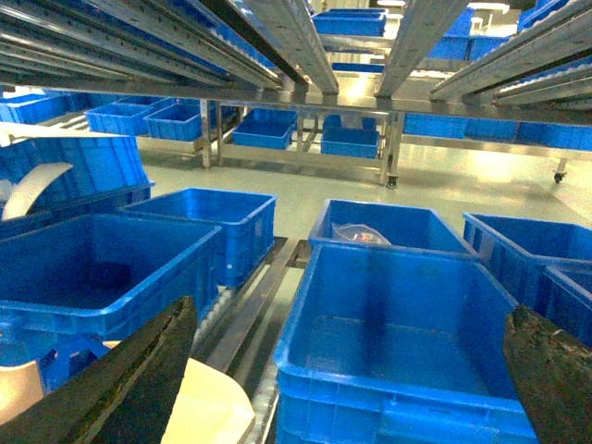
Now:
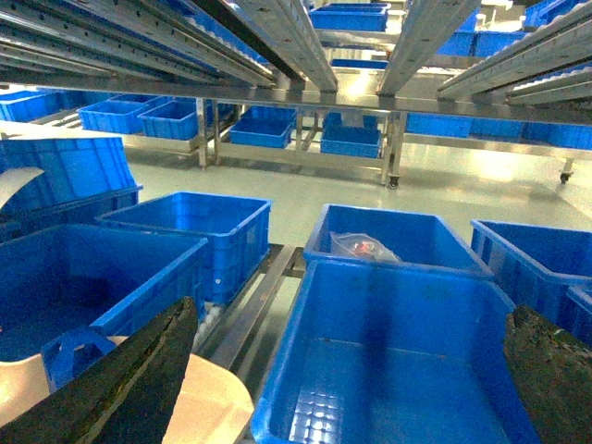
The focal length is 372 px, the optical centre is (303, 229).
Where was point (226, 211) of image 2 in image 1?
[234, 205]
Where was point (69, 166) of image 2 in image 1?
[90, 162]
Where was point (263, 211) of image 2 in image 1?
[269, 204]
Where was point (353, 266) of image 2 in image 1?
[354, 250]
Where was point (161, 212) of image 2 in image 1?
[174, 206]
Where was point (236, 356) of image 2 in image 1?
[248, 330]
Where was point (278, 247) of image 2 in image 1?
[283, 239]
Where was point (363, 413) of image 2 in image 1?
[363, 376]
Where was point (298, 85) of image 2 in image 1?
[302, 87]
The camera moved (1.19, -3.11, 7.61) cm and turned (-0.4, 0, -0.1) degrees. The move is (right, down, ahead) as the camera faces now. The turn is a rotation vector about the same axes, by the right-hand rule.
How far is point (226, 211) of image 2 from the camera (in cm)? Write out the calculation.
Same point in image 1: (234, 205)
Lens distortion: small
Corrected for the turn = (234, 205) rotated by (0.4, 0, 0.1) degrees = (234, 202)
Disparity in y = 202 - 211 = -9 px, too small to triangulate
Estimated depth ~ 118.6 cm
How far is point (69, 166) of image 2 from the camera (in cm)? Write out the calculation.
Same point in image 1: (90, 162)
Lens distortion: small
Corrected for the turn = (90, 162) rotated by (0.4, 0, 0.1) degrees = (90, 159)
Disparity in x = 90 - 69 = 21 px
Pixels from centre = 90 - 303 = -213 px
Depth = (focal length * move right - pixels from centre * move ahead) / disparity = (372 * 1.19 - (-213) * 7.61) / 21 = (442.68 - (-1620.93)) / 21 = 2063.61 / 21 = 98.3 cm
